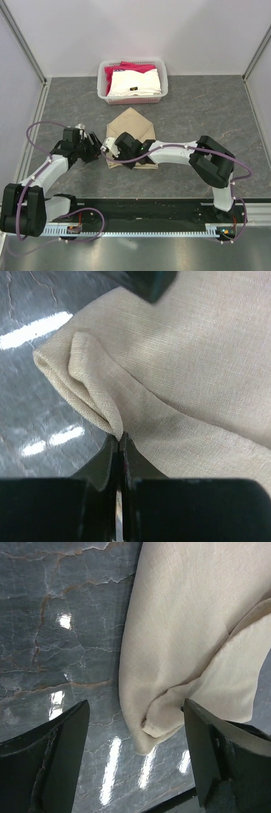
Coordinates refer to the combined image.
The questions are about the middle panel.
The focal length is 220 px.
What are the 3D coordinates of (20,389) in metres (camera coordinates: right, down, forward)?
(-0.077, -0.012, 0.143)

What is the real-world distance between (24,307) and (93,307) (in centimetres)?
4.4

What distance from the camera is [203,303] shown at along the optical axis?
0.137m

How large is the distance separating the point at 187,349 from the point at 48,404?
99 millimetres

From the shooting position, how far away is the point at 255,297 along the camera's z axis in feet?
0.455

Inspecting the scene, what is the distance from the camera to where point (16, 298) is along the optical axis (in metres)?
0.130

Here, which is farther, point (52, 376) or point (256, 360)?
point (256, 360)

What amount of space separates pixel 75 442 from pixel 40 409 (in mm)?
33

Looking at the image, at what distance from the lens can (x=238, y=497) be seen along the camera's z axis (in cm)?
3.3

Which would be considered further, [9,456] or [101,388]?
[9,456]

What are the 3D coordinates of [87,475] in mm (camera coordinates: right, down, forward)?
(-17, 25, 79)

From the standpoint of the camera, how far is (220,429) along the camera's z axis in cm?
15.4

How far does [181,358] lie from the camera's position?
0.472ft

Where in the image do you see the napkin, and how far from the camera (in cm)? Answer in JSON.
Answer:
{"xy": [214, 367], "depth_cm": 14.8}

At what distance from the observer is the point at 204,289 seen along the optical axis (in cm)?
13.5

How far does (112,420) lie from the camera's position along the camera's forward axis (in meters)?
0.132

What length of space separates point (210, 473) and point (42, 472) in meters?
0.122
